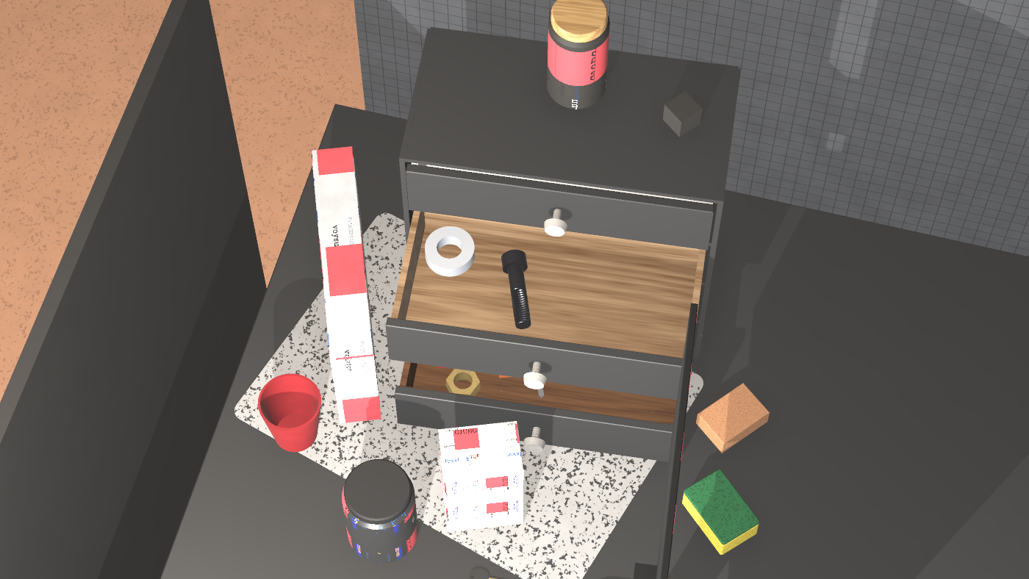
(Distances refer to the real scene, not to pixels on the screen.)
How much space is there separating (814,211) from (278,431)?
803mm

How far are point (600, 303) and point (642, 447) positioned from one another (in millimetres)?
209

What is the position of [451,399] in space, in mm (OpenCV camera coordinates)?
(-79, 138, 2710)

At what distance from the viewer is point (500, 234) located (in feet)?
8.855

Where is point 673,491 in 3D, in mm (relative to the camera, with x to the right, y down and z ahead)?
(166, 212, 2257)

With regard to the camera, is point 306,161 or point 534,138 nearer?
point 534,138

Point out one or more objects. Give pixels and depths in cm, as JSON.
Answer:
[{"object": "bolt", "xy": [517, 286], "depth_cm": 263.8}]

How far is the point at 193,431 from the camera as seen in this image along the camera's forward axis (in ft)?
11.023

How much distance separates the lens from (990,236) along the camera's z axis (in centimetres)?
315.6

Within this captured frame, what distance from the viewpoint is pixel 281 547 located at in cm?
271.4

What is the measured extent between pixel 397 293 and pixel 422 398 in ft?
0.618

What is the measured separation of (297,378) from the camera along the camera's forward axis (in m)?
2.735

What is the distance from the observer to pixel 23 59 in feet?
13.450

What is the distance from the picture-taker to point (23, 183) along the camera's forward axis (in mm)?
3962

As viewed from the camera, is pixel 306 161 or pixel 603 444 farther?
pixel 306 161

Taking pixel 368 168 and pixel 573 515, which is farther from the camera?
pixel 368 168

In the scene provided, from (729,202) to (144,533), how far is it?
100.6cm

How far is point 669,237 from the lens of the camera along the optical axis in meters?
2.570
